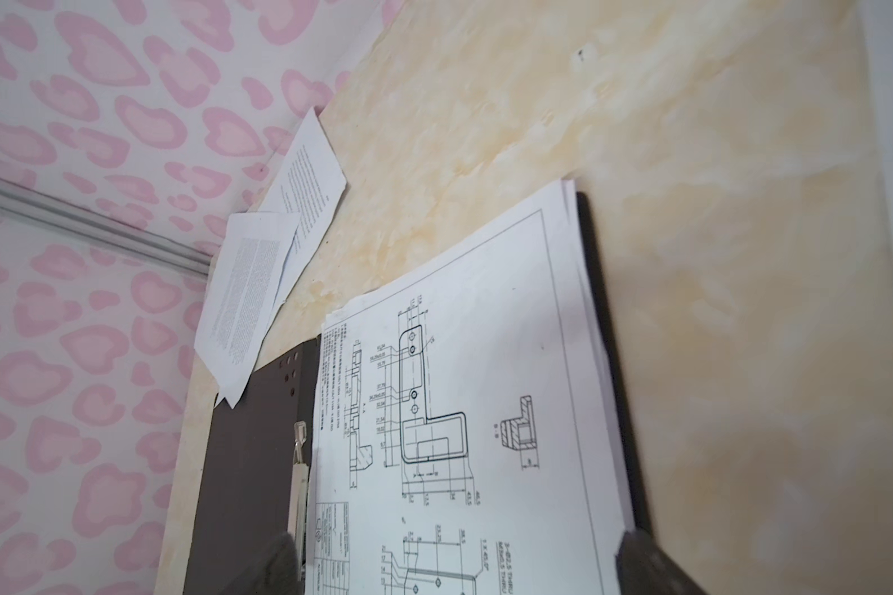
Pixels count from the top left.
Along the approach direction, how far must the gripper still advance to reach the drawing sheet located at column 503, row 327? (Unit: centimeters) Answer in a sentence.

Along where the gripper points, the separation between its tips and the drawing sheet located at column 503, row 327 is 10.7cm.

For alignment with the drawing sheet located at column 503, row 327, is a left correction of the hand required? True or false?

False

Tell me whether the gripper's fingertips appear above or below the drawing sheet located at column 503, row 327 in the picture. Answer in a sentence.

The gripper's fingertips appear below the drawing sheet located at column 503, row 327 in the picture.

